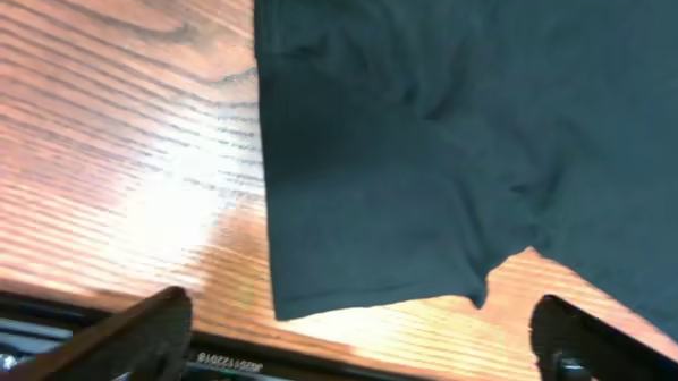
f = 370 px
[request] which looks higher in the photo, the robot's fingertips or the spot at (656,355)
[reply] the robot's fingertips
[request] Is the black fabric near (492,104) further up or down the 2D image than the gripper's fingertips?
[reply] up
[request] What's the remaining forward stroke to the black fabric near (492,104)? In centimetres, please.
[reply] 13
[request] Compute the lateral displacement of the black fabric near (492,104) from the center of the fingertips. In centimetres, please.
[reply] right: 7
